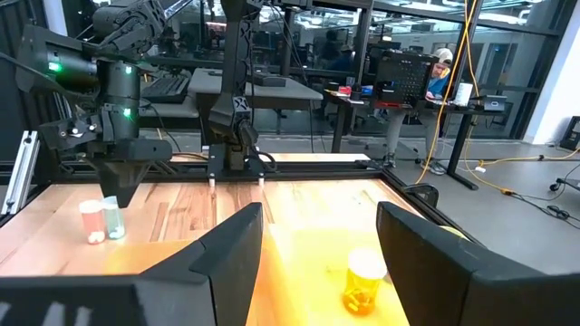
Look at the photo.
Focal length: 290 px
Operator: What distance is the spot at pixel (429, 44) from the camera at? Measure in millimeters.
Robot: roughly 3720 millimeters
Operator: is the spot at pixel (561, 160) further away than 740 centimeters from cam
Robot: no
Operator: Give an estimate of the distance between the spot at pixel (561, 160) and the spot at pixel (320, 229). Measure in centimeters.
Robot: roughly 517.4 centimeters
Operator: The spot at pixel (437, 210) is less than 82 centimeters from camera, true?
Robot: yes
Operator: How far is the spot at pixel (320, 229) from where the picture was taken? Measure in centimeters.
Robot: roughly 39.4 centimeters
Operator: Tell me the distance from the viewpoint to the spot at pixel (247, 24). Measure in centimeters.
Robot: roughly 56.5 centimeters
